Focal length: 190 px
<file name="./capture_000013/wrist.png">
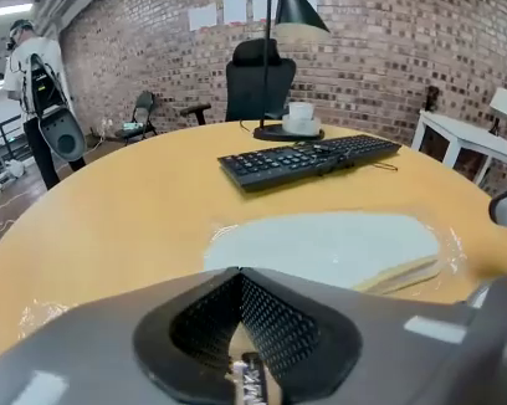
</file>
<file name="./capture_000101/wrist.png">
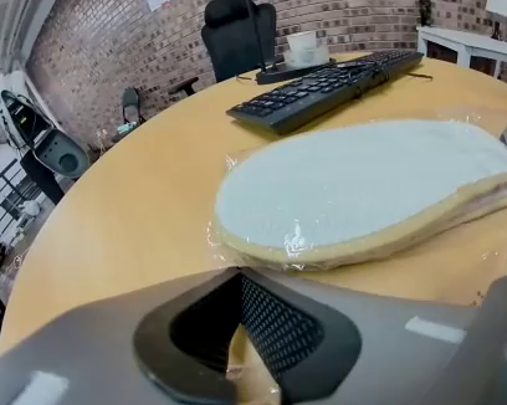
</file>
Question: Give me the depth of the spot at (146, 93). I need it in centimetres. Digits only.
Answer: 173.8

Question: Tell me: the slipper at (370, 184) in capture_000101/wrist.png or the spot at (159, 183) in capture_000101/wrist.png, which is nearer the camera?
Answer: slipper at (370, 184) in capture_000101/wrist.png

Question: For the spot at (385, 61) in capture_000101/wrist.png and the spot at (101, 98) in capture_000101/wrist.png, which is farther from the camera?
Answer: spot at (101, 98) in capture_000101/wrist.png

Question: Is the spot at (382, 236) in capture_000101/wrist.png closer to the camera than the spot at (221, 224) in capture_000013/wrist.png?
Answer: Yes

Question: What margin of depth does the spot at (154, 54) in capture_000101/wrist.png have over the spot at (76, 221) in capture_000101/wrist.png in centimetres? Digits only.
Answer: 113.1

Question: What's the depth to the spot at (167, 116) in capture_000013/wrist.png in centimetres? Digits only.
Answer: 201.0

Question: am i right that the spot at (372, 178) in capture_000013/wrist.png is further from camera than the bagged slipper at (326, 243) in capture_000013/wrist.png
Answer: Yes

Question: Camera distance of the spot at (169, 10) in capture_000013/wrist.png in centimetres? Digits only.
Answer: 119.9

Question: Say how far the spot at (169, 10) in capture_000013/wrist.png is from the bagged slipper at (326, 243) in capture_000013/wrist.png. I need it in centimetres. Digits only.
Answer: 239.0

